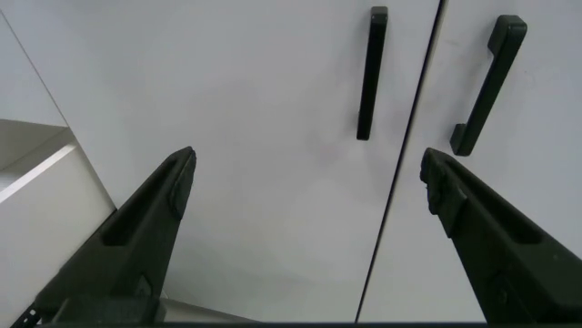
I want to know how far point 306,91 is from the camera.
10 inches
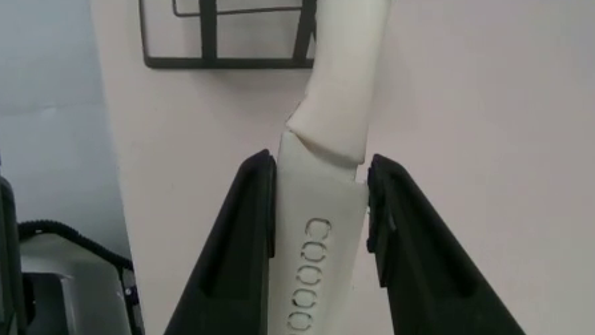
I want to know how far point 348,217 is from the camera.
5 inches
